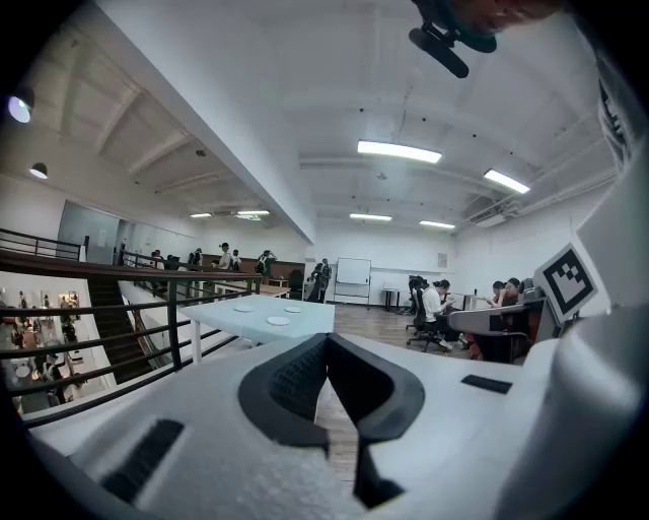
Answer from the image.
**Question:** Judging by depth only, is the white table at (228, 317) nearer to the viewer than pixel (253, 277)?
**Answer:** yes

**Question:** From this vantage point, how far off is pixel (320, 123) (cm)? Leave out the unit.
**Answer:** 210.3

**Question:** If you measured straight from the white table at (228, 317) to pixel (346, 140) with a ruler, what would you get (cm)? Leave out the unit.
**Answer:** 317.3

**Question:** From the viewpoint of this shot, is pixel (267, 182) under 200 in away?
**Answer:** yes

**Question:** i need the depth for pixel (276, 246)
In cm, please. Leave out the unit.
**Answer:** 585.4

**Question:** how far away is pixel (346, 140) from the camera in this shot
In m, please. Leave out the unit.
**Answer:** 2.422

